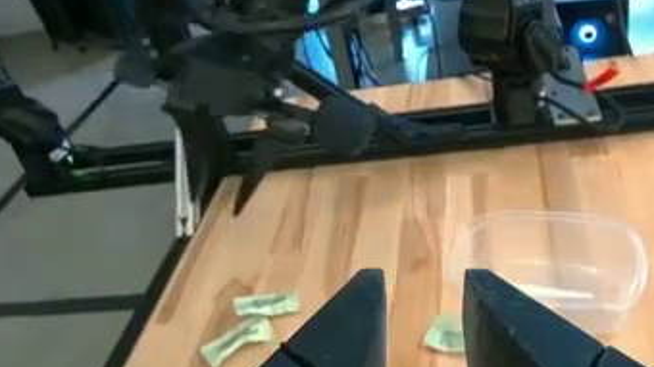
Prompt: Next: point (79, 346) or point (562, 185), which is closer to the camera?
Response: Point (562, 185).

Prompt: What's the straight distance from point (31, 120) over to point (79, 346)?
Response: 52 inches.

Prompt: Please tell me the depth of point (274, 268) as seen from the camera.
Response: 24 inches.

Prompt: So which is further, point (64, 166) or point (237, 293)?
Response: Point (64, 166).

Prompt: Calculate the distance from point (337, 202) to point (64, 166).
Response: 15 inches.

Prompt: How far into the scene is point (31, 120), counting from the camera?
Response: 30 inches.

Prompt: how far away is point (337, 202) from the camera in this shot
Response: 27 inches.

